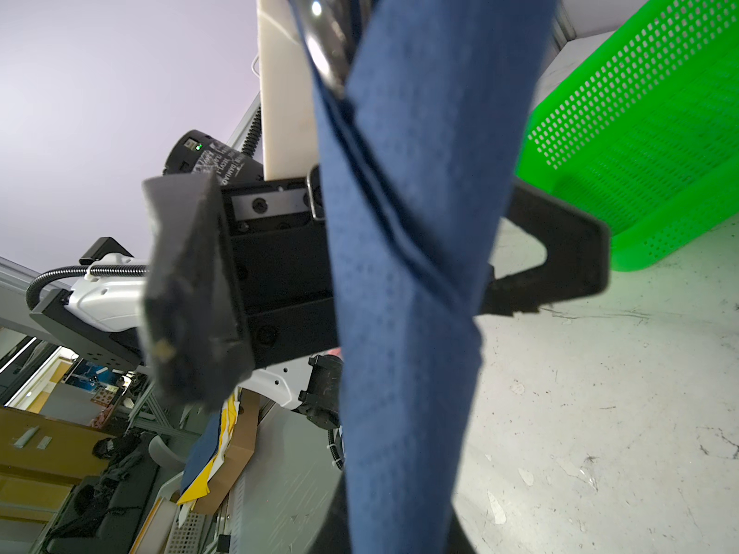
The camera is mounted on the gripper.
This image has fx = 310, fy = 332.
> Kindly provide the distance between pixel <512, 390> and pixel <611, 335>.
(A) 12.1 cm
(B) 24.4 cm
A
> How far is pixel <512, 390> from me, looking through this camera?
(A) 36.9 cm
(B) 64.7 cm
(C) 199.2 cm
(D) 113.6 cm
A
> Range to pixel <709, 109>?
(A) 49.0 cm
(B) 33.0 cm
B
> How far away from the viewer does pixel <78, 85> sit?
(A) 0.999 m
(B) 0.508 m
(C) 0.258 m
B
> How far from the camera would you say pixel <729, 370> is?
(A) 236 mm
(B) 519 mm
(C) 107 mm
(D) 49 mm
A
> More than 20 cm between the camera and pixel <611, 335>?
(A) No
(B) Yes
B
